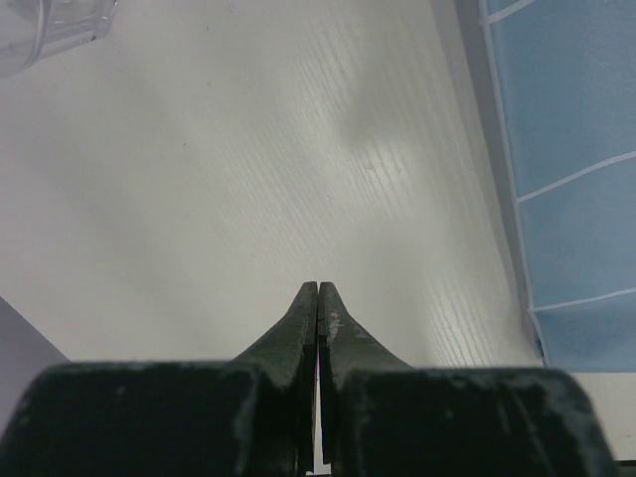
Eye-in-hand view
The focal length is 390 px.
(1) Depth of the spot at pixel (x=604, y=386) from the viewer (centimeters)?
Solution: 26.3cm or so.
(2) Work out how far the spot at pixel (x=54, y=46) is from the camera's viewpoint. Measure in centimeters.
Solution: The depth is 16.3cm.
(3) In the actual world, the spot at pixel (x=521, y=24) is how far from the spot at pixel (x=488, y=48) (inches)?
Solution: About 0.6in.
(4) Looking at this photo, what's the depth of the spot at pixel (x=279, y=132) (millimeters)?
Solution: It's about 204mm away.
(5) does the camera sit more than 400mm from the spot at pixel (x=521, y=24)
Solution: no
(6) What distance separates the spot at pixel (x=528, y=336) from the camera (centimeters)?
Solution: Its depth is about 25.0cm.
